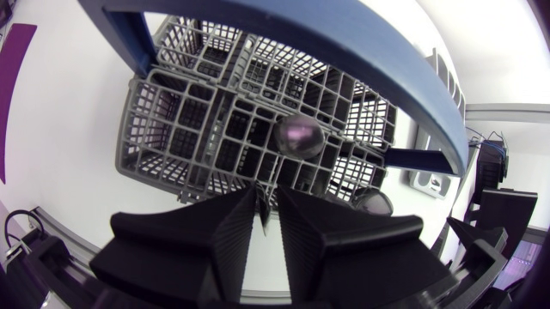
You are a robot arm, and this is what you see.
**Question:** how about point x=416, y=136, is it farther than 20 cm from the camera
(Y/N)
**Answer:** Y.

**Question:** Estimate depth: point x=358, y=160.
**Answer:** 15.2 cm.

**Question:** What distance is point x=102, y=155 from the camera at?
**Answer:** 19.0 cm.

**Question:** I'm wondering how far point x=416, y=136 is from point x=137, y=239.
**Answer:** 49.9 cm.

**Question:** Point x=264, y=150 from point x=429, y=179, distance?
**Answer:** 45.2 cm.

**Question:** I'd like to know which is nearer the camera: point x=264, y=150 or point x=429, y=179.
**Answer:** Point x=264, y=150.

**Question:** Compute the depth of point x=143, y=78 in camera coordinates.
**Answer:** 10.2 cm.

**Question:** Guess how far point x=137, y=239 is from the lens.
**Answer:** 3.7 cm.

